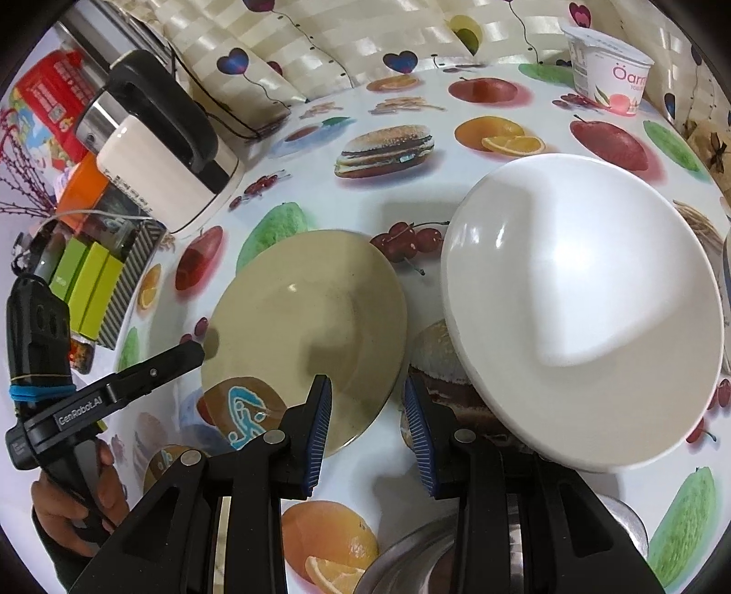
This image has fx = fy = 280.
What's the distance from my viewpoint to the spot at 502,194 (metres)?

The spot at 502,194 lies at roughly 0.082 m from the camera.

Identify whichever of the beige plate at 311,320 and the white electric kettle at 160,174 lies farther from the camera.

Comparing the beige plate at 311,320 with the white electric kettle at 160,174, the object at greater depth is the white electric kettle.

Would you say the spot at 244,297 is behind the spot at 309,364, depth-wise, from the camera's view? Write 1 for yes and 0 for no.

1

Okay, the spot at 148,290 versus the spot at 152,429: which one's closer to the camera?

Measured from the camera, the closer of the spot at 148,290 and the spot at 152,429 is the spot at 152,429.

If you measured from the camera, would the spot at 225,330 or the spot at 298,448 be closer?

From the camera's viewpoint, the closer of the spot at 225,330 and the spot at 298,448 is the spot at 298,448.

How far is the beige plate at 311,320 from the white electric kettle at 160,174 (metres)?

The actual distance between the beige plate at 311,320 and the white electric kettle at 160,174 is close to 0.267 m.

